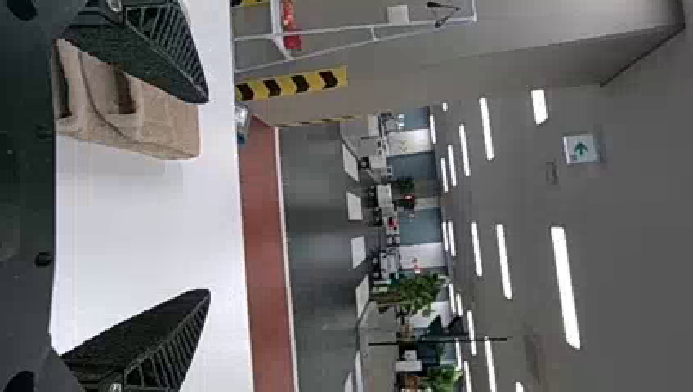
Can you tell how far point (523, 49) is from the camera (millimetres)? 2084
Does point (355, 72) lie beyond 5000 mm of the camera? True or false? false
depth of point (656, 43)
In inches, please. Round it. 83
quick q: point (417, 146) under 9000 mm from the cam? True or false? false
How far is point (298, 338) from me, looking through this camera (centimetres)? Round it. 340
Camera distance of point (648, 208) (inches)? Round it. 93
